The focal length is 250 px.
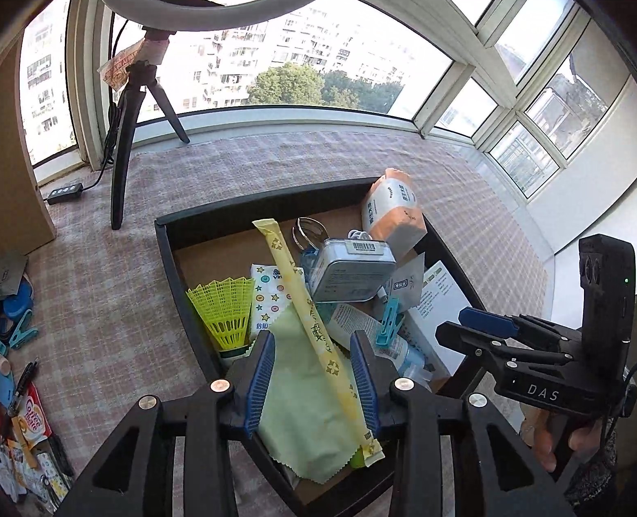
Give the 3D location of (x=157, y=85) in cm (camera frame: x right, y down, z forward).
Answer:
(-18.0, -20.0, 18.9)

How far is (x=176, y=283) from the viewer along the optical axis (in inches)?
7.14

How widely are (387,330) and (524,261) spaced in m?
0.704

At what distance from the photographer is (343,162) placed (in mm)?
446

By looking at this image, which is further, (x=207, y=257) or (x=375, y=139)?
(x=375, y=139)

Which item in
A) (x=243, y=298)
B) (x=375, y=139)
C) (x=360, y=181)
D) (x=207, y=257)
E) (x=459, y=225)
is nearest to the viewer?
(x=243, y=298)

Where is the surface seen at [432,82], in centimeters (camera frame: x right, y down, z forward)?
(36.2, -56.2, 59.0)

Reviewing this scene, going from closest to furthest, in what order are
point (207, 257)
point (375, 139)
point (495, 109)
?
point (207, 257)
point (375, 139)
point (495, 109)

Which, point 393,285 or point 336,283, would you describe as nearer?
point 336,283

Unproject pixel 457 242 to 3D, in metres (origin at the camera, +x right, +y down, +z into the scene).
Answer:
(0.286, -0.036, 0.459)

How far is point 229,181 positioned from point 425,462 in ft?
1.164

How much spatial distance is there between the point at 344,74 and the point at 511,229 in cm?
72.2

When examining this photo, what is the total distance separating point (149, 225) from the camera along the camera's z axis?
0.800 ft

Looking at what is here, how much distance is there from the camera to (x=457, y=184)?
0.633 m

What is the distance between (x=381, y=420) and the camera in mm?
62

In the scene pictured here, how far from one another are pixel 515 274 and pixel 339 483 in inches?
25.40

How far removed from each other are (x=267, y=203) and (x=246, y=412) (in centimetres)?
23.3

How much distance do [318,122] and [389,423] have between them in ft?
1.829

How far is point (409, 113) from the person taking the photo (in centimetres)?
68.8

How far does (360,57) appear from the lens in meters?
0.421

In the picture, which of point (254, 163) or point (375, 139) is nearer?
point (254, 163)

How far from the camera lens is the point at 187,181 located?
0.974ft

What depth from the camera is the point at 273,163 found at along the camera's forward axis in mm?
373
